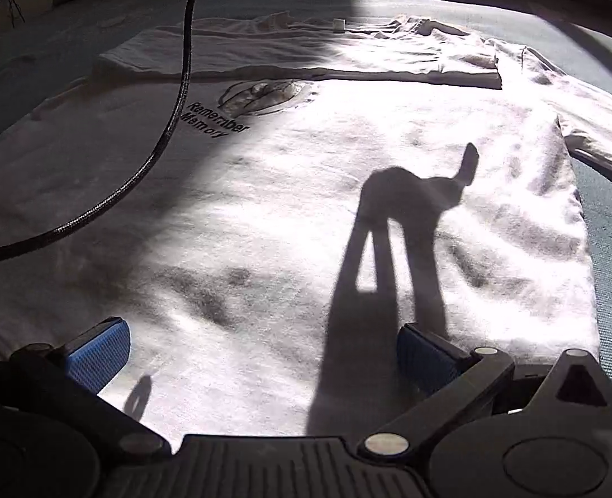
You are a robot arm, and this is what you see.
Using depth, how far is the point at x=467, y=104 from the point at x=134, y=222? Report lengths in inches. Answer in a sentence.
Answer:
They're about 9.6 inches apart.
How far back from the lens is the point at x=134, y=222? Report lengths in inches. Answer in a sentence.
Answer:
It's roughly 8.6 inches from the lens.
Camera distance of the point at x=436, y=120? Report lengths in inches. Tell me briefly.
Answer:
Maybe 10.5 inches.
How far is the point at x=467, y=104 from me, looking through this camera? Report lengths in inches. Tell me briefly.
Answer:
11.0 inches.
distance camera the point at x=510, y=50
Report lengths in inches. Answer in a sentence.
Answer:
The point at x=510, y=50 sits about 13.7 inches away.
